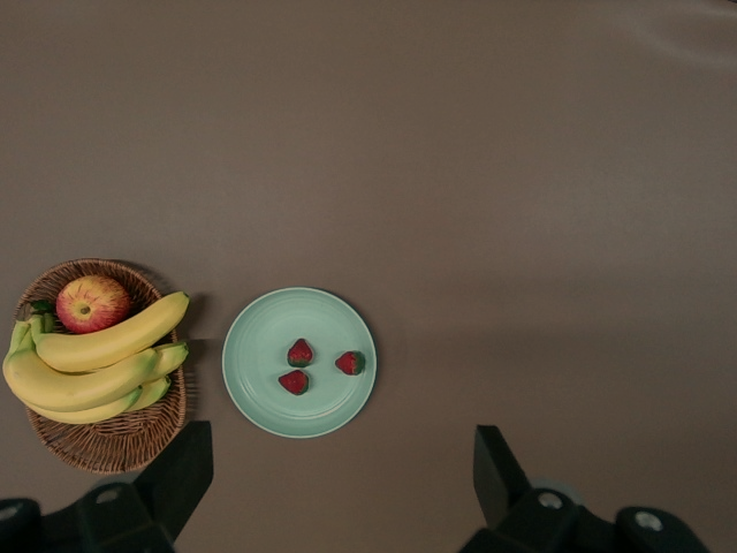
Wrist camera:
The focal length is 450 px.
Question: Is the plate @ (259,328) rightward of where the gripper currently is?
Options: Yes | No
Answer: No

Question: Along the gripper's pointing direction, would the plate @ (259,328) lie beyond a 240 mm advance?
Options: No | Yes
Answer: Yes

